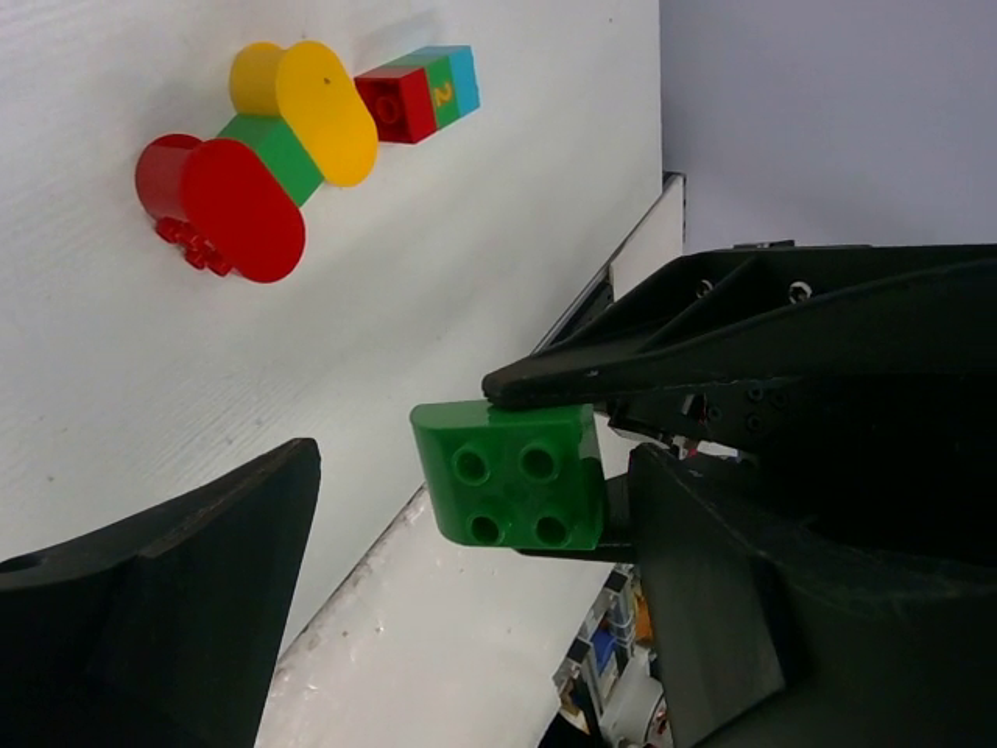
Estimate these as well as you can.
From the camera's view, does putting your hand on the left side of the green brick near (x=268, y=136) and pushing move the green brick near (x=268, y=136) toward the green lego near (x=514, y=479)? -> yes
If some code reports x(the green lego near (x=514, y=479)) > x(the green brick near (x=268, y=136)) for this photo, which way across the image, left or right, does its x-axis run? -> right
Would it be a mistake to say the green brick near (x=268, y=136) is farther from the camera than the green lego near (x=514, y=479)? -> no
